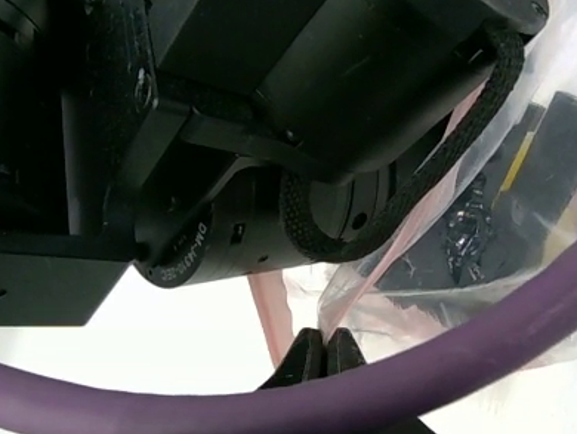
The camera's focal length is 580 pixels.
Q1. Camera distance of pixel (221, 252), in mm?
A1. 149 mm or so.

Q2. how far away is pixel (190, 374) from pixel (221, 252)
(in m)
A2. My estimate is 0.262 m.

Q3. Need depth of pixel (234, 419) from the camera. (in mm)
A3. Estimated at 71 mm.

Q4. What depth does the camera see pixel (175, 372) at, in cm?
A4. About 39.4 cm.

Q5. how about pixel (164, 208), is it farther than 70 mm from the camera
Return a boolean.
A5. true

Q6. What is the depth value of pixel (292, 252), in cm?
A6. Somewhere near 17.4 cm.

